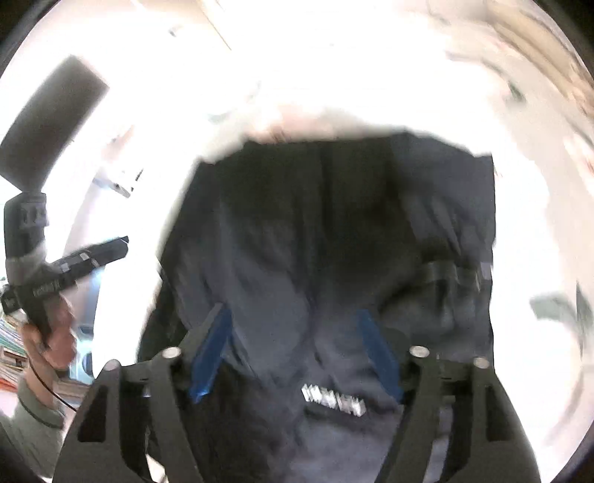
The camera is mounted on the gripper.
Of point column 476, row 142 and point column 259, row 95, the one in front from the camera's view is point column 476, row 142.
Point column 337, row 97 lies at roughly seventeen inches from the camera.
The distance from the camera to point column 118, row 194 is fifty-one inches.
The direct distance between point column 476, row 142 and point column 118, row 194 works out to seventy-seven inches.
